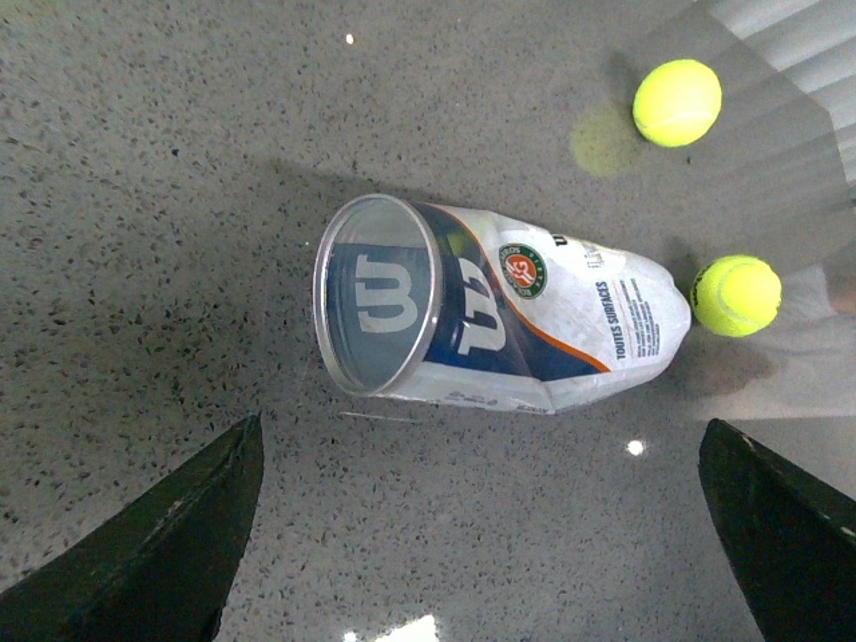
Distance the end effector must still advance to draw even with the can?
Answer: 0.080 metres
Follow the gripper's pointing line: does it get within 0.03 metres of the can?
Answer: yes
